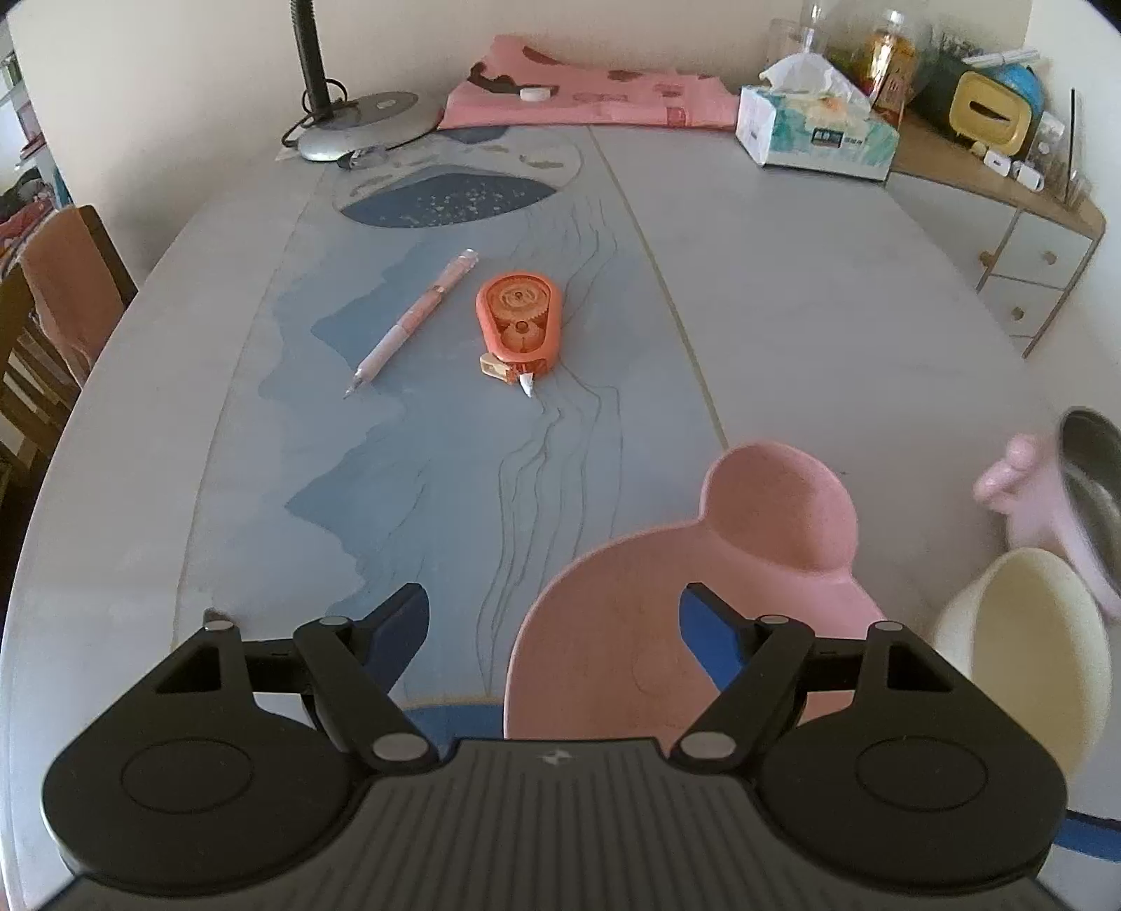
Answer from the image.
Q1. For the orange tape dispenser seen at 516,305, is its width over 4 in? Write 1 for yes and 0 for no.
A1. 0

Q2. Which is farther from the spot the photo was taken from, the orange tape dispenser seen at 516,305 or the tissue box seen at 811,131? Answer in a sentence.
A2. The tissue box is the more distant one.

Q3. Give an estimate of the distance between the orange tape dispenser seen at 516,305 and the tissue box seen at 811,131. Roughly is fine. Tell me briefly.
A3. Close to 15 in.

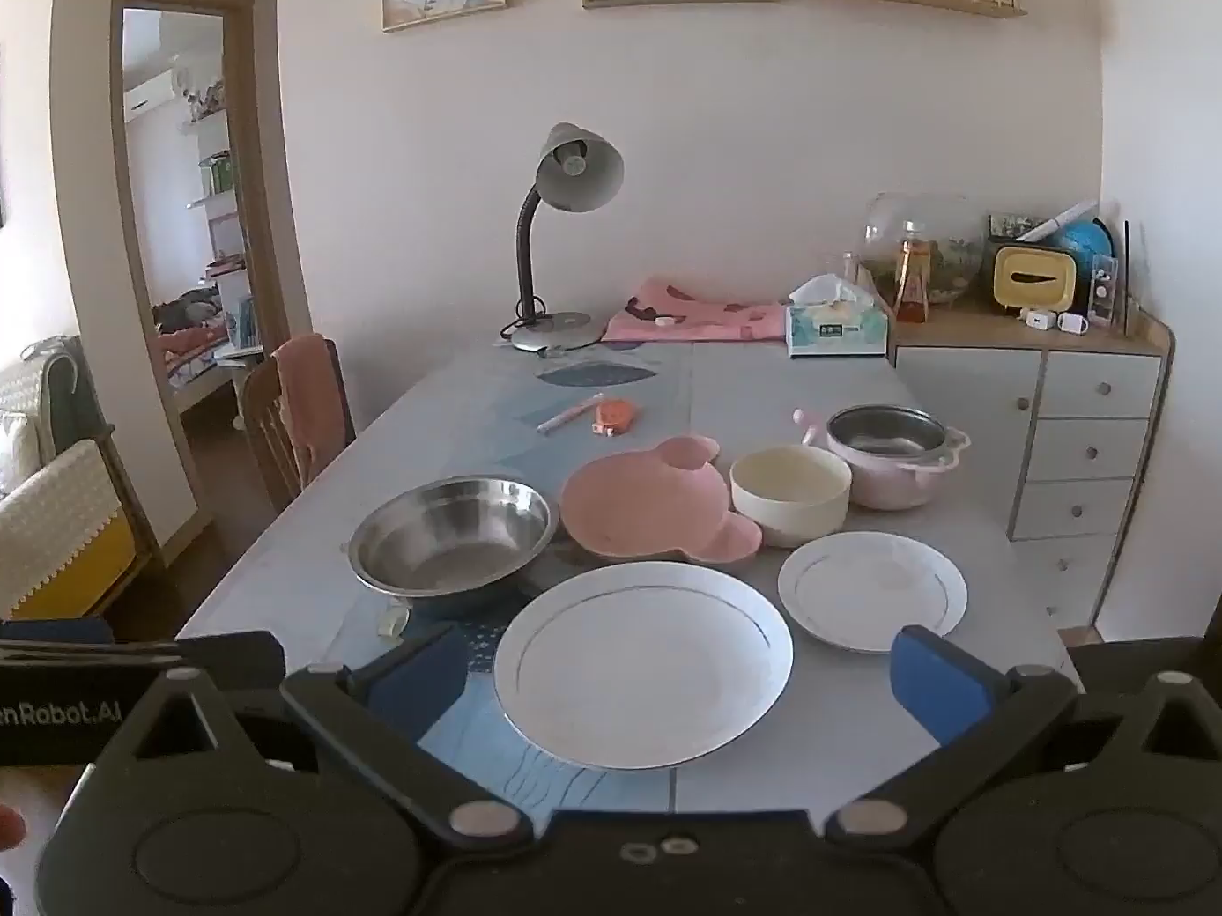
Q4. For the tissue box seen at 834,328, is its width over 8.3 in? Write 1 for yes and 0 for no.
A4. 0

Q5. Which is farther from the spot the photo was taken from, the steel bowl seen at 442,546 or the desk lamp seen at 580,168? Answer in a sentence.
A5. The desk lamp is the more distant one.

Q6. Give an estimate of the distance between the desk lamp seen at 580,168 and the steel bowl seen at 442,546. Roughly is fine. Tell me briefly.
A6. Close to 26 in.

